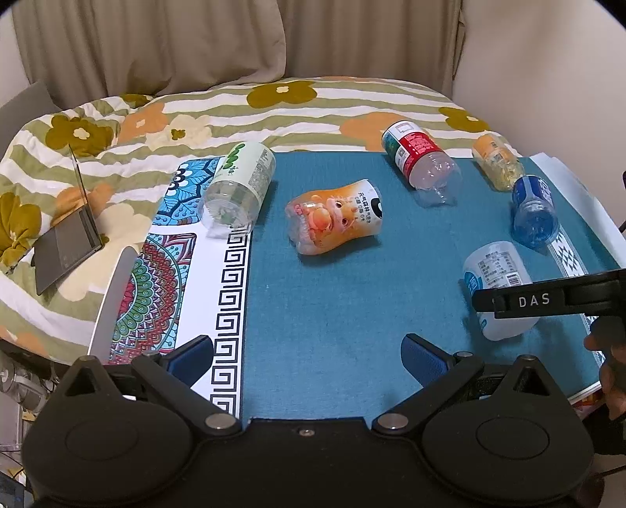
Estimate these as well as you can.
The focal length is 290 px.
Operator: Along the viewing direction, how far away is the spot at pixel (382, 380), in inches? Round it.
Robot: 9
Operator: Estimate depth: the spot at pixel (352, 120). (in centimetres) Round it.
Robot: 83
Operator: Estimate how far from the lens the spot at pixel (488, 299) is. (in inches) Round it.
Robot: 7
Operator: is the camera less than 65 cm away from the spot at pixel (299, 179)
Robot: Yes
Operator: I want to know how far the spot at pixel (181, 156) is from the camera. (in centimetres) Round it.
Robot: 76
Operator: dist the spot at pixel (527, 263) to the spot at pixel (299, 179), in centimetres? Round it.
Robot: 32
